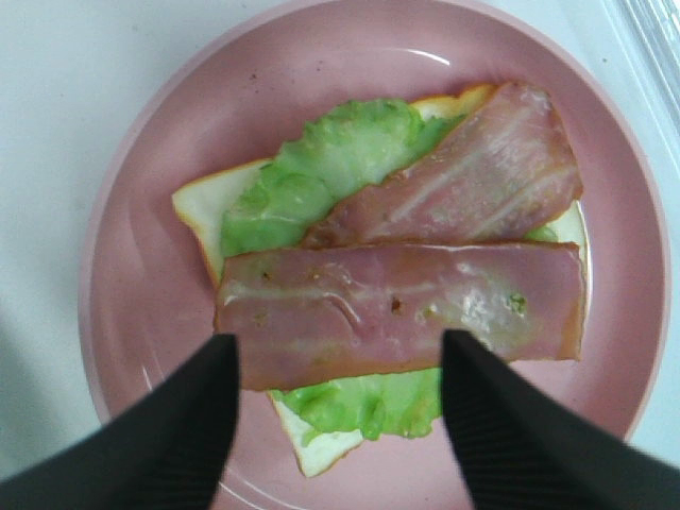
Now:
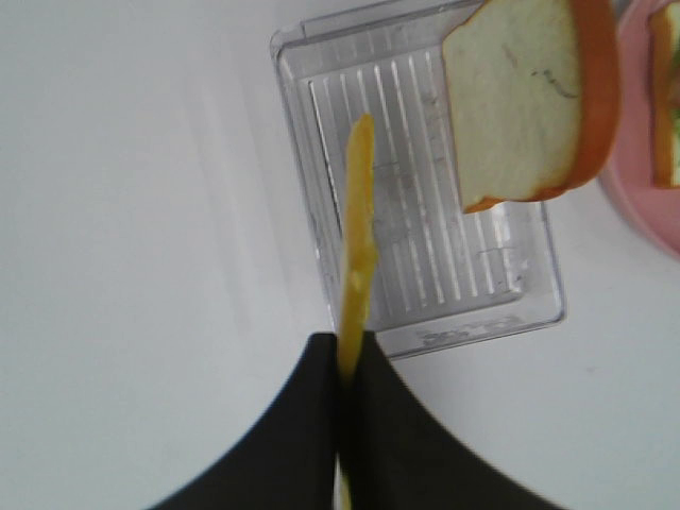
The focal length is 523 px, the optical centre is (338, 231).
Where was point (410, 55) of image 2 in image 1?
out of view
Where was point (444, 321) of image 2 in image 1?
out of view
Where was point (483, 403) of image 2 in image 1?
out of view
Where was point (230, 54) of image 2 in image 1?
out of view
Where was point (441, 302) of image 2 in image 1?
out of view
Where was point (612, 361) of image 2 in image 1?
out of view
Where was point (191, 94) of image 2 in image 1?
out of view
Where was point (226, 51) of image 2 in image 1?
out of view
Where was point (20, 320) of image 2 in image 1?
out of view
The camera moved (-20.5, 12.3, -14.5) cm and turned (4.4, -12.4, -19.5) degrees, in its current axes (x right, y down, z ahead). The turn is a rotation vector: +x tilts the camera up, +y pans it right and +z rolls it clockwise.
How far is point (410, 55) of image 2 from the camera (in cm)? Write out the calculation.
In image 1: out of view, so can't triangulate
Estimated depth ≈ 34.1 cm
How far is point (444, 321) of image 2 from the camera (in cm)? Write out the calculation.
In image 1: out of view, so can't triangulate
Estimated depth ≈ 34.6 cm
